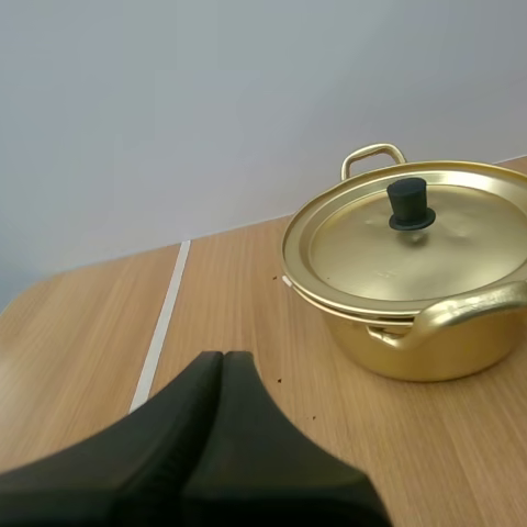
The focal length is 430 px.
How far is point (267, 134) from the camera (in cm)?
43.4
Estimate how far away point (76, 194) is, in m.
0.468
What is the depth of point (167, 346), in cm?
35.1
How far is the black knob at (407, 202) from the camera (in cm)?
26.0
